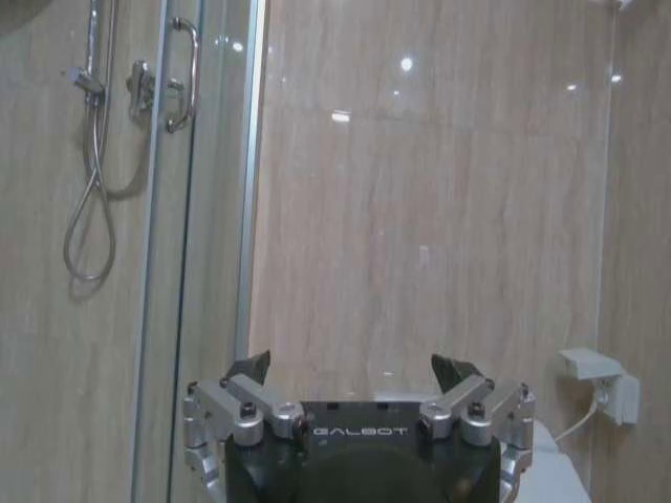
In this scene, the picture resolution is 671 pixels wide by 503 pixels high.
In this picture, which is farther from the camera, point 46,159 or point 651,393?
point 46,159

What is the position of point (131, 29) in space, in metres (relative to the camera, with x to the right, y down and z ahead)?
(-0.615, -0.508, 1.017)

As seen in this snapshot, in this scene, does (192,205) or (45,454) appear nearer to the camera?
(192,205)

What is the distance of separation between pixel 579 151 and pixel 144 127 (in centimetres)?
130.5

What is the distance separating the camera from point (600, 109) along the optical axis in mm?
1025

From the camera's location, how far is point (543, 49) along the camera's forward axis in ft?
3.379

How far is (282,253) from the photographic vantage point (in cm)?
101.4

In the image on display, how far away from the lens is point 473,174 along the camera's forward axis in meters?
1.030

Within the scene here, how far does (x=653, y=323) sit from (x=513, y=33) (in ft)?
2.341

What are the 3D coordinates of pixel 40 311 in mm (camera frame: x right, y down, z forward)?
(-843, 121, 967)

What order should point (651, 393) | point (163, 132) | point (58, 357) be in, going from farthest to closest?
point (58, 357) → point (651, 393) → point (163, 132)

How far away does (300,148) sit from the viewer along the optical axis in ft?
3.405

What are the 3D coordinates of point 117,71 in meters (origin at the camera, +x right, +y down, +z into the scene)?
(-0.649, -0.410, 1.008)

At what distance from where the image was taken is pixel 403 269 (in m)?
1.016

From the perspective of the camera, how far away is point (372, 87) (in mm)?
1043

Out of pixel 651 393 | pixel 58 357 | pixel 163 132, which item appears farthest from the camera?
pixel 58 357

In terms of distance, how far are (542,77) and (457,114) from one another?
27.6 cm

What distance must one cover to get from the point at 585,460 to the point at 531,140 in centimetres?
71.6

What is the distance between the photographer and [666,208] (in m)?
0.826

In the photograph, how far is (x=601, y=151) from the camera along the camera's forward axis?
1021 millimetres

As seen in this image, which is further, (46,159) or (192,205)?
(46,159)

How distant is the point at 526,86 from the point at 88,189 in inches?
52.32

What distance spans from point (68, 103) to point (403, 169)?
3.314 ft
